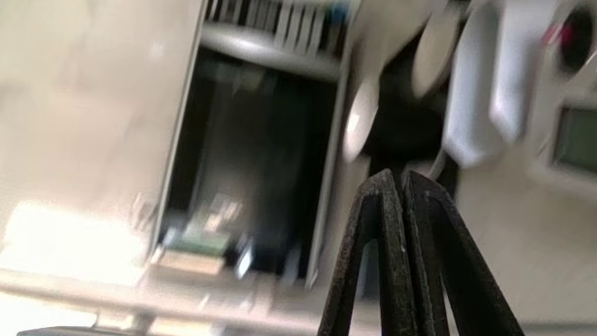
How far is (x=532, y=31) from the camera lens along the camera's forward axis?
1.587ft

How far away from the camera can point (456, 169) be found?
60.4cm

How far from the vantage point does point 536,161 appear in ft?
1.326

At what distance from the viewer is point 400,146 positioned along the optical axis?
2.171 feet

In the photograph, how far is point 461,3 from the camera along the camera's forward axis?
60.9 cm

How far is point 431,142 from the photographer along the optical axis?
648 mm

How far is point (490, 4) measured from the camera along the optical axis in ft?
1.715

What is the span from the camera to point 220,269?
94.2cm
